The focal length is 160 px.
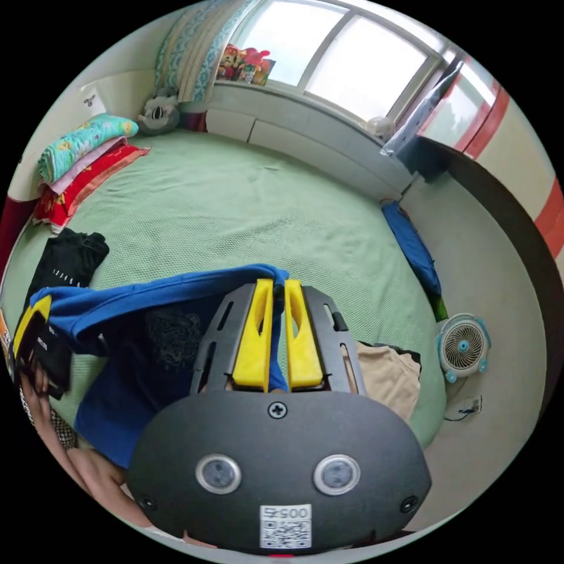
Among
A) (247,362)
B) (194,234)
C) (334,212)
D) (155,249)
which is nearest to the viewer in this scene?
(247,362)

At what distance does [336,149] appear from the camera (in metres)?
0.979

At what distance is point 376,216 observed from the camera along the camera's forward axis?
3.365ft

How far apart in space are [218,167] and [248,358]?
925mm

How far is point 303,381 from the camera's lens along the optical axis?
6.1 centimetres

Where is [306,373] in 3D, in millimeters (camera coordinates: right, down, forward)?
(9, 36, 63)

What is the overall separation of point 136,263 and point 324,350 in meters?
0.477

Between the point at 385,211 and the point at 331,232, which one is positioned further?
the point at 385,211

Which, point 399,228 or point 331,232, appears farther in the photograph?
point 399,228

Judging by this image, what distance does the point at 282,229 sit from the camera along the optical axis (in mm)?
568

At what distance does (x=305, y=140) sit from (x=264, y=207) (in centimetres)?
90.2

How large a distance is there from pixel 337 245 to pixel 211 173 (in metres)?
0.664

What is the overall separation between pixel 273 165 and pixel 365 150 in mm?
778

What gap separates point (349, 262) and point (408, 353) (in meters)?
0.392

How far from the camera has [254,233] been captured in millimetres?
508

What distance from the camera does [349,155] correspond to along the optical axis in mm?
1001

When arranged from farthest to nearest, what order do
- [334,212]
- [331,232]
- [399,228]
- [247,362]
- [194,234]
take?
[399,228] → [334,212] → [331,232] → [194,234] → [247,362]

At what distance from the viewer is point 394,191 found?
1.167 metres

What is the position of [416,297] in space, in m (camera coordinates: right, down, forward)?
(0.686, 0.058, 0.692)

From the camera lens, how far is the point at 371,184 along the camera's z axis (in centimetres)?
115.5

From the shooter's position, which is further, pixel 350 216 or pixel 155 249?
pixel 350 216

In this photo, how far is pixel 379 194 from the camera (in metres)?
1.214

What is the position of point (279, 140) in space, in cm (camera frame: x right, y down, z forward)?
(-3.3, -111.6, 96.8)
